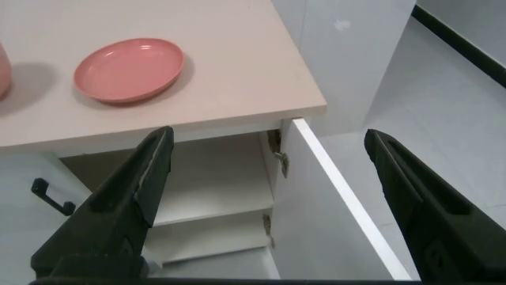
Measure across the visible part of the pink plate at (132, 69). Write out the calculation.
Physical size ≈ 17.1 cm
Edge pixels: (74, 81), (183, 60)
Apparent size = √((183 - 74)² + (81 - 60)²) = 111 px
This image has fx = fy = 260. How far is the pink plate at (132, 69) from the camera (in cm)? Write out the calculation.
Depth = focal length · physical size / apparent size = 260 · 17.1 / 111 = 40.1 cm
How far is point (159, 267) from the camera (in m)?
0.943
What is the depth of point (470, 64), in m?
1.674
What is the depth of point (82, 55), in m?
0.468
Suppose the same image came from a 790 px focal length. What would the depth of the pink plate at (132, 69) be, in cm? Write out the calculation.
Depth = focal length · physical size / apparent size = 790 · 17.1 / 111 = 121.7 cm
